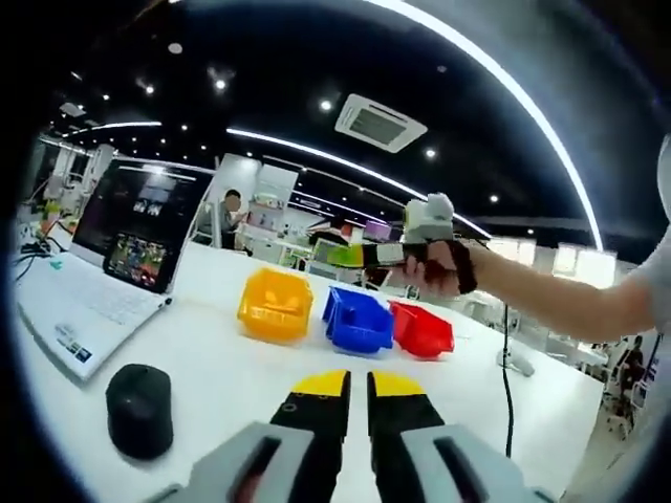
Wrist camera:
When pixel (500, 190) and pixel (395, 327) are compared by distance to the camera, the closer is pixel (395, 327).
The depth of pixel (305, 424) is 6 centimetres.
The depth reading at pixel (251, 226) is 357 centimetres.
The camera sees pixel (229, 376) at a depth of 20 centimetres.
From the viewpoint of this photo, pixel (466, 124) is 192 centimetres away.
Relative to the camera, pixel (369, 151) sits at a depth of 337 centimetres.
